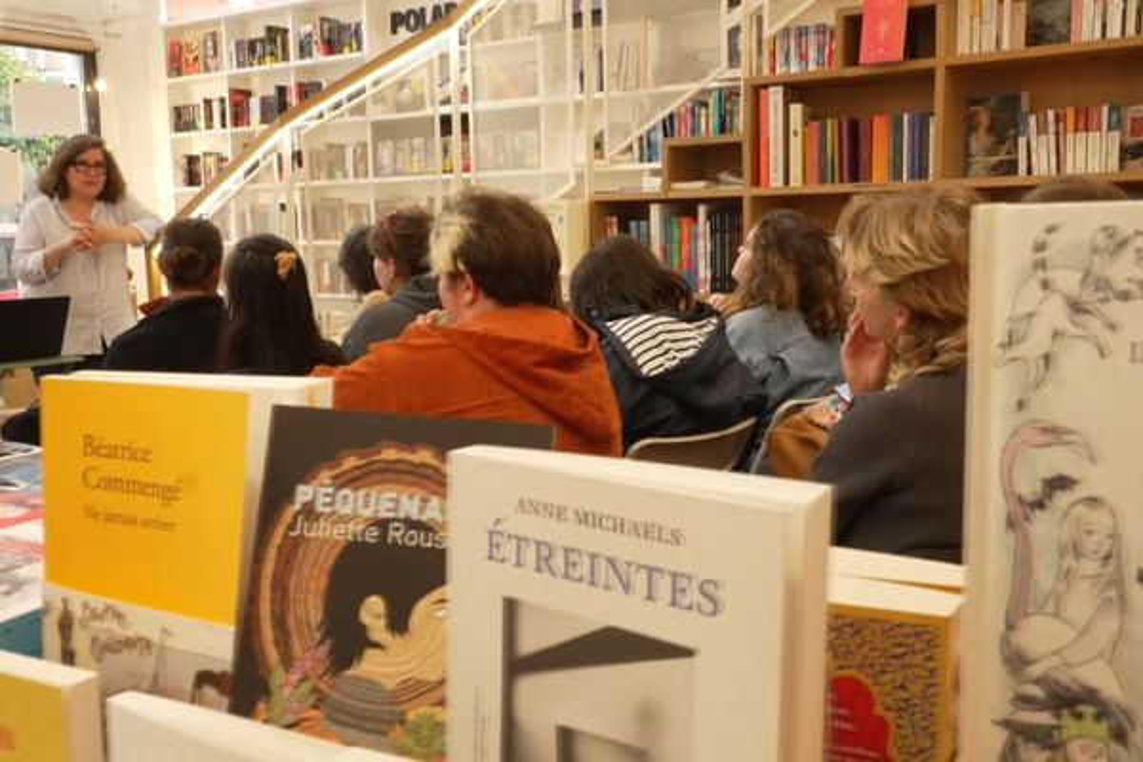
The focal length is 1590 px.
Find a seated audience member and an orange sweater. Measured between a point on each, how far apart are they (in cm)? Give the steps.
Seated audience member: at (902, 376), depth ≈ 283.5 cm
Orange sweater: at (494, 376), depth ≈ 303.8 cm
Offset in the image plane ≈ 73.5 cm
Depth offset = 303.8 - 283.5 = 20.3 cm
Distance = √(offset in the image plane² + depth offset²) = √(73.5² + 20.3²) = 76.3 cm
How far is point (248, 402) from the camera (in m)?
1.837
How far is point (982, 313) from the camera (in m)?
1.616
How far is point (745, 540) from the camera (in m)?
1.466
